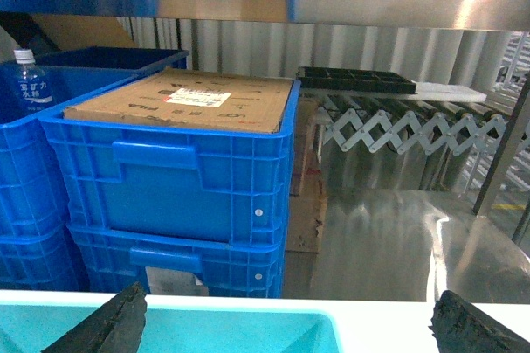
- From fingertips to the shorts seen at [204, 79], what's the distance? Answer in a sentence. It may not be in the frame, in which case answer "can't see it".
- can't see it
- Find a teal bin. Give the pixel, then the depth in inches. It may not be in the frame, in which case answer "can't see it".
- [236, 349], 12.7 inches
